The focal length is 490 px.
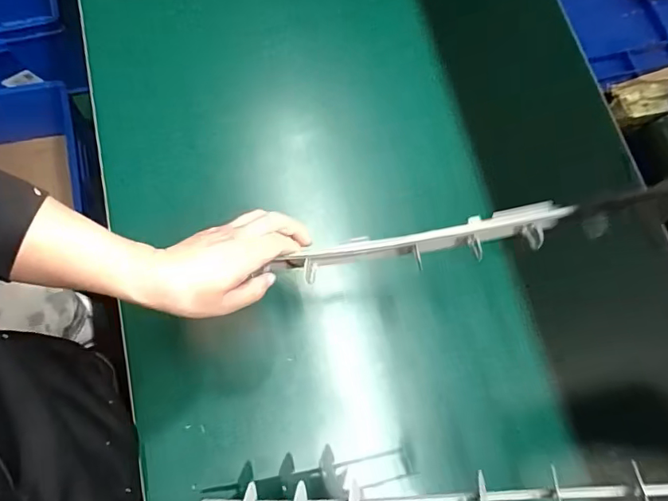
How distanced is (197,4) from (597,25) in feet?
2.06

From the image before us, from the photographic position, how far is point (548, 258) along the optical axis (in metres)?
0.56

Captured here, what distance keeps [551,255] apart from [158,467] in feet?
1.52

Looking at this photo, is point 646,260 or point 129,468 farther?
point 646,260

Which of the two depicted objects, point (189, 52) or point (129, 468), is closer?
point (129, 468)

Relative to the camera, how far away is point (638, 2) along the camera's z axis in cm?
76.1

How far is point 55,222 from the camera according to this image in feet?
1.19

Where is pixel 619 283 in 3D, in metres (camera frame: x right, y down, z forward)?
(0.302, 0.037, 0.538)

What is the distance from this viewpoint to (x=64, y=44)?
1.31 metres

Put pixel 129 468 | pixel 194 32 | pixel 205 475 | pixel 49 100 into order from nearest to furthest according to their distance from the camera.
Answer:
1. pixel 129 468
2. pixel 205 475
3. pixel 194 32
4. pixel 49 100

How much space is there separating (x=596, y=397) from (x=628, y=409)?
0.096 ft

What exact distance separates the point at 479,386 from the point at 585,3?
0.60 meters

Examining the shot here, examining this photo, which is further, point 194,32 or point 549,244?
point 194,32

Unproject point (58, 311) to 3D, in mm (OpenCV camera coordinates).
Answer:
(-388, 87, 667)

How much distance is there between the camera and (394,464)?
0.47 meters

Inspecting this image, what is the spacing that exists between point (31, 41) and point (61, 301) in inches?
37.96

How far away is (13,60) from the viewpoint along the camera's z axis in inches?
51.59

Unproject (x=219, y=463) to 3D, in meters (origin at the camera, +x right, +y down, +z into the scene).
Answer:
(-0.111, 0.204, 0.459)

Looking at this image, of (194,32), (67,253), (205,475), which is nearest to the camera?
(67,253)

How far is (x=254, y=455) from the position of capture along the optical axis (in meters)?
0.46

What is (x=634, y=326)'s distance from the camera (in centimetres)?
53.2

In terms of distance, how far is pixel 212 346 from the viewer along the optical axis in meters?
0.48
